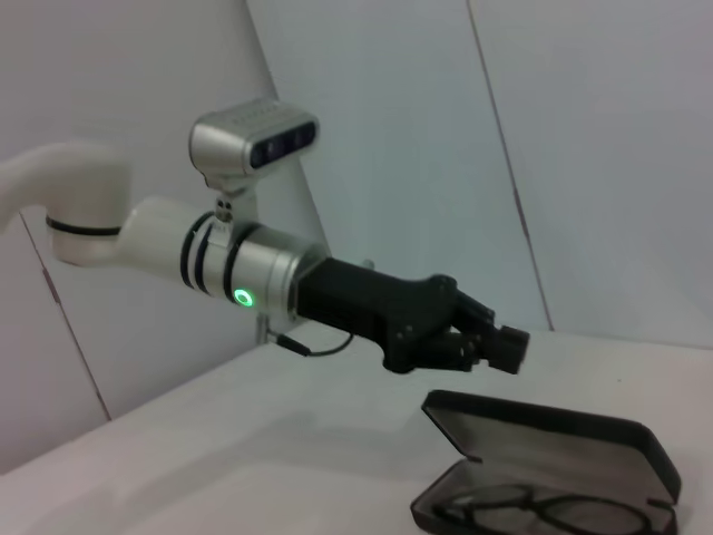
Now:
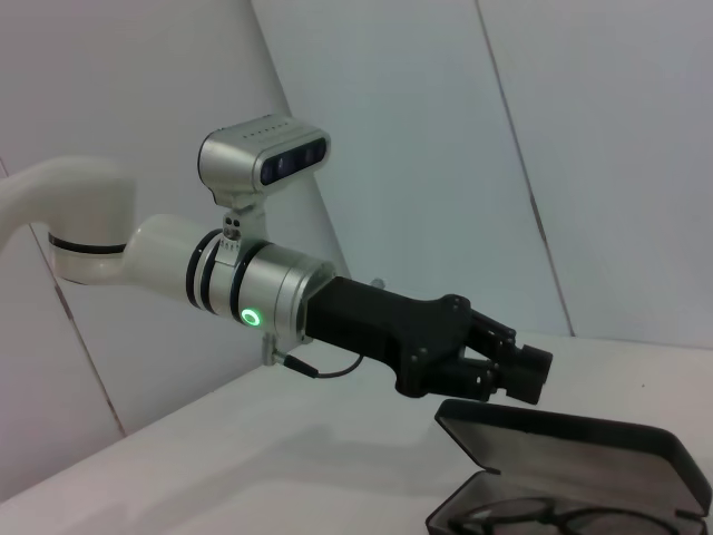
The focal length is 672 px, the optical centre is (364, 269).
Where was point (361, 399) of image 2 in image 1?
[346, 386]
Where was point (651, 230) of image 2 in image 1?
[630, 227]
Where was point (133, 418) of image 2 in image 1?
[119, 404]
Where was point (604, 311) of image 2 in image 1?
[583, 304]
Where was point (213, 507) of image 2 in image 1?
[201, 490]
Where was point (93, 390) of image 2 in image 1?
[79, 373]
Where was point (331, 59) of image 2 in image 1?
[321, 49]
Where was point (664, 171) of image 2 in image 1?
[645, 171]
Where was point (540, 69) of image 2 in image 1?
[528, 68]
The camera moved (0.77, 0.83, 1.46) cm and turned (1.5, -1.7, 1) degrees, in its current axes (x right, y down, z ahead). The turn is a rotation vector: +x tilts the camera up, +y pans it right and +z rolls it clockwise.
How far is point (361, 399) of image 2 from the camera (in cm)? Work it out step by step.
In image 1: (346, 386)
Lens distortion: small
Without the rotation = (346, 386) rotated by (-1.5, 1.7, -1) degrees = (368, 404)
Shift in x = 368 - 361 = 7 px, too small to triangulate
Depth: about 73.9 cm
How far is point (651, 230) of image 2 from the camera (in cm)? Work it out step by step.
In image 1: (630, 227)
Lens distortion: small
Without the rotation = (630, 227) rotated by (-1.5, 1.7, -1) degrees = (652, 239)
Shift in y = 239 - 230 = 9 px, too small to triangulate
Depth: about 62.1 cm
